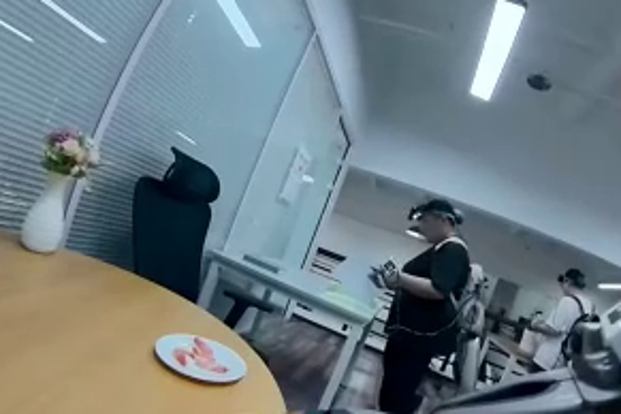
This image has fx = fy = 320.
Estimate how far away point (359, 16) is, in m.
2.559
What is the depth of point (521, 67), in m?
2.894
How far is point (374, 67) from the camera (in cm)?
350.7
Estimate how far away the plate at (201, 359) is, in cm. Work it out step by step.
Physical span ≈ 15.8 cm
Edges: (153, 348), (247, 371)
Span in pixels = √((247 - 153)² + (371 - 348)²) = 97 px
Depth = focal length × physical span / span in pixels = 320 × 15.8 / 97 = 52.1 cm
